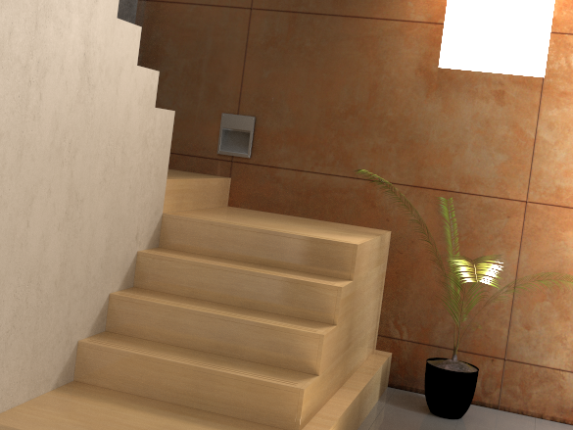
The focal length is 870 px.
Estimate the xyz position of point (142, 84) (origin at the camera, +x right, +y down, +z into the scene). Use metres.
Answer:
(-0.69, -0.62, 4.10)

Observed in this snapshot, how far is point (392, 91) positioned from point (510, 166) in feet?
2.68

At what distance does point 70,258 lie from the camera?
3.69 metres

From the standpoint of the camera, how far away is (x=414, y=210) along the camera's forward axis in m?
5.19

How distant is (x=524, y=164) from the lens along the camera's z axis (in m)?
5.00

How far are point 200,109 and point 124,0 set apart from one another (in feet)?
2.76

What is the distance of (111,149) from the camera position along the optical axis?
153 inches

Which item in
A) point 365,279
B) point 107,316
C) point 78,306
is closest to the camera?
point 78,306

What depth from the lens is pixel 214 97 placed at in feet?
18.0

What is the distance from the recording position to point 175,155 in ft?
18.3

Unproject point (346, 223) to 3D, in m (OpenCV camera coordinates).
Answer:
(0.36, 0.05, 5.30)

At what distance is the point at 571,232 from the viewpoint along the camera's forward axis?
4.95 m

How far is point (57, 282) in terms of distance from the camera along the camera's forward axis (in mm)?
3623

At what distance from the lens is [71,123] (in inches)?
139

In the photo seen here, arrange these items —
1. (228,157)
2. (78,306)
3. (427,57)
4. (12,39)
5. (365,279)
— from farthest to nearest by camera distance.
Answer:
(228,157), (427,57), (365,279), (78,306), (12,39)

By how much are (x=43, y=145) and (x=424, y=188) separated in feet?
8.29

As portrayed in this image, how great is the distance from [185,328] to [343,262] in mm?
848

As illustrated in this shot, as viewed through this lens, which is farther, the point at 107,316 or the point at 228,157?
the point at 228,157

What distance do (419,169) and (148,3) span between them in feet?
6.81

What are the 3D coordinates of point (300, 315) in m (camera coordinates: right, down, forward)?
(0.06, 0.47, 4.11)

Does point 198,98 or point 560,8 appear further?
point 198,98

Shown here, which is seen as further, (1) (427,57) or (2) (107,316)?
(1) (427,57)

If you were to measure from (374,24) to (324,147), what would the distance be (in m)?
0.80
